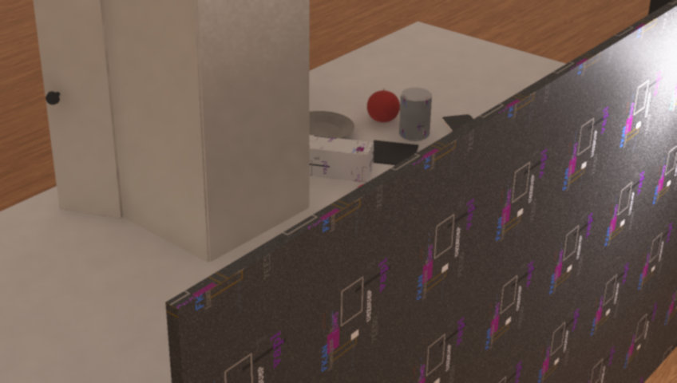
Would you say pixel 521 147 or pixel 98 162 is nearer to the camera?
pixel 521 147

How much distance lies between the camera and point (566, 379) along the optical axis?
2.323 metres

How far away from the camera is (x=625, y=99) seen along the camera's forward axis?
207.6 cm

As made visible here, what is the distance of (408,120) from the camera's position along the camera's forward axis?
8.484ft

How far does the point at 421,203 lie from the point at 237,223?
66.1 centimetres

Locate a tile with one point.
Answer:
(392, 152)

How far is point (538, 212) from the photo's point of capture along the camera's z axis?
1.927 metres

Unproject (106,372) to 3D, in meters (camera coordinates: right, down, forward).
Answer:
(-0.388, 0.303, 1.839)

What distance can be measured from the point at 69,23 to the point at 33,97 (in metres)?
2.278

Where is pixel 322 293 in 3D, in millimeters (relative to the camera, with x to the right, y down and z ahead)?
(-22, 135, 1454)

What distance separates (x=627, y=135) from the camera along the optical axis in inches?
84.37

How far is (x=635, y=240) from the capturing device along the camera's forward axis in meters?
2.387

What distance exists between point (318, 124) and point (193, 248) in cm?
63.7

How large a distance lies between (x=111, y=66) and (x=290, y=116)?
361 millimetres

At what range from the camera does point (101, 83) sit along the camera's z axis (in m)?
2.129

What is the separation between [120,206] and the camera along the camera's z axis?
2261 millimetres

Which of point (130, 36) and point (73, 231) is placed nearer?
point (130, 36)

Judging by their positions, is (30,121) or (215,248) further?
(30,121)

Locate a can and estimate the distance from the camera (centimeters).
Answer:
(415, 113), 257.3 centimeters
